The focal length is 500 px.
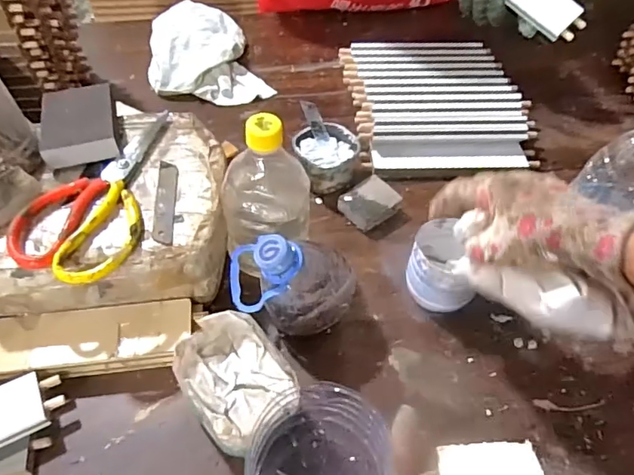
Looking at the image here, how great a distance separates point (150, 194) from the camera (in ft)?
1.547

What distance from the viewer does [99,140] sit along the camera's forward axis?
47.8cm

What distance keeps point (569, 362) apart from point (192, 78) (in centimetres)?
59.0

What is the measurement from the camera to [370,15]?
0.866 m

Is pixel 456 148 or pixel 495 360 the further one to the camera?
pixel 456 148

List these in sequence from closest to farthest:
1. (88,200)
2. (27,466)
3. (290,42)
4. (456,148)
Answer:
1. (27,466)
2. (88,200)
3. (456,148)
4. (290,42)

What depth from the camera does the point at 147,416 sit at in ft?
1.453

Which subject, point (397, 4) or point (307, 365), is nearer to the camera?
point (307, 365)

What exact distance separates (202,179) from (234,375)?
0.617 feet

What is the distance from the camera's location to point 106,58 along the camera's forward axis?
771 millimetres

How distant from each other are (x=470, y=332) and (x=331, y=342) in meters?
0.138

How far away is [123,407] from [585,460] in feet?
1.316

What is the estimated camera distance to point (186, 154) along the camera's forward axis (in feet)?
1.663

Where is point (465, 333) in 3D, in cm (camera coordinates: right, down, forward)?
(14.6, 9.5, 50.0)

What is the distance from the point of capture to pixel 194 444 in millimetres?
429

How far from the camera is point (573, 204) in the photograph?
338mm

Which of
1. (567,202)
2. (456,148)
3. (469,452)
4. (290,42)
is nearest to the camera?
(469,452)

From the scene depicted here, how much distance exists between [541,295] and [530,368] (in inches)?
6.08

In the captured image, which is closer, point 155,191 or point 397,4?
point 155,191

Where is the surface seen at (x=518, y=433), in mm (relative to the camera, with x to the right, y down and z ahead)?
(175, 171, 443)

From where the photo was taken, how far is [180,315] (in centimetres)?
47.1

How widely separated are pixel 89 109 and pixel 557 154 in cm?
56.6

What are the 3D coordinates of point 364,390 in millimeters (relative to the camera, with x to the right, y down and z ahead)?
(43, 140, 463)
